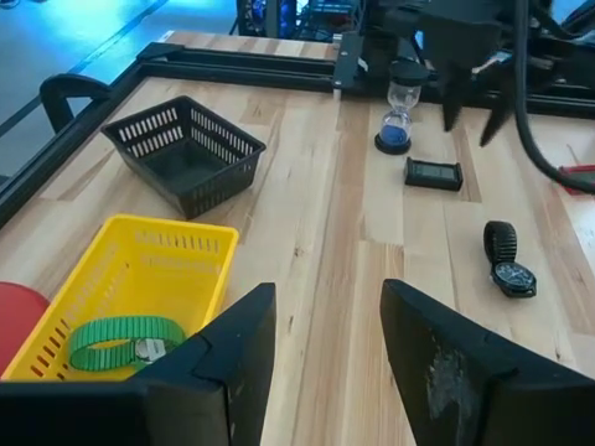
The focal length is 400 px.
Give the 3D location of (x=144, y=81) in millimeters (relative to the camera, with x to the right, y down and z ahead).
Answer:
(-240, -222, 627)

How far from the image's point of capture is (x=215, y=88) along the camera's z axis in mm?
616

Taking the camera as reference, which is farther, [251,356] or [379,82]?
[379,82]

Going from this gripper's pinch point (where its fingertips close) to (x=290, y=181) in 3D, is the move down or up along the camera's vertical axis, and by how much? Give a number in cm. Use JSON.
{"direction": "up", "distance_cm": 6.8}

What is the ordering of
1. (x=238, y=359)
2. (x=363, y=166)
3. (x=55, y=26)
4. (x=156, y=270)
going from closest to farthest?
(x=238, y=359)
(x=156, y=270)
(x=363, y=166)
(x=55, y=26)

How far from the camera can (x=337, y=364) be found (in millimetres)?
309

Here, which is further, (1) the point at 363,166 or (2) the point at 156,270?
(1) the point at 363,166

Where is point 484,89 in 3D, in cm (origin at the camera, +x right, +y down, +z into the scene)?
(26.8, -19.1, 57.5)

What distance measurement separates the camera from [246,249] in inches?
15.36

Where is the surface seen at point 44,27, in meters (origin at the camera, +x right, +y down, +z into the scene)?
(-1.888, -1.453, 2.967)

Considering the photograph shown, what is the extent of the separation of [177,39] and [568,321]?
742mm

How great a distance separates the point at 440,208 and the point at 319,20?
2.462 metres

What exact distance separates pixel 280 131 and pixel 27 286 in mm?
335

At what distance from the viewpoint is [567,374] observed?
0.197ft

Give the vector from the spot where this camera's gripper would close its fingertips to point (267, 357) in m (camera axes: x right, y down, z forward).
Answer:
(-0.016, 0.009, -0.022)

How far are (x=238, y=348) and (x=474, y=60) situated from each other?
269 millimetres

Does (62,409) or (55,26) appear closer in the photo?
(62,409)

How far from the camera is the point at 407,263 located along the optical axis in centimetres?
38.0

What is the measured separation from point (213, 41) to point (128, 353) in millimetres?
611

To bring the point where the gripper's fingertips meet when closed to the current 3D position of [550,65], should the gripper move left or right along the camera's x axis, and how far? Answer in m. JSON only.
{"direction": "right", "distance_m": 0.165}

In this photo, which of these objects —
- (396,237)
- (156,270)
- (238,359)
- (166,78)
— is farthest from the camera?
(166,78)

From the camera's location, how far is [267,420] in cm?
27.9

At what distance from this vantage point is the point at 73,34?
2900 mm

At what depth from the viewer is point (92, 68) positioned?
2.521m

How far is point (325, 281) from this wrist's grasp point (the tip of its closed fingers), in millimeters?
257

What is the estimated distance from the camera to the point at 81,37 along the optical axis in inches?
112.17

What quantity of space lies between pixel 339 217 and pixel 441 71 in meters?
0.168
